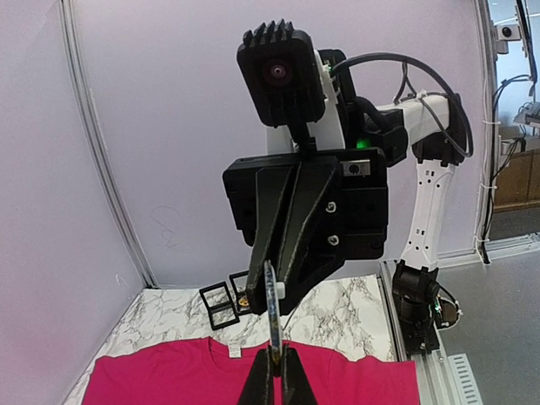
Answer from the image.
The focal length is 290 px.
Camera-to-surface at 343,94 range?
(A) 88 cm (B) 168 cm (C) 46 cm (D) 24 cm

D

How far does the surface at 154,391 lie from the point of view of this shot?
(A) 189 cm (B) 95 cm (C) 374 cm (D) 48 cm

D

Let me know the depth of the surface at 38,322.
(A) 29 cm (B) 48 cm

B

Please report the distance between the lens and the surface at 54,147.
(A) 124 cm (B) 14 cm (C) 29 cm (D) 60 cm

D

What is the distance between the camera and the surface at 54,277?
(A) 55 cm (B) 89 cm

A

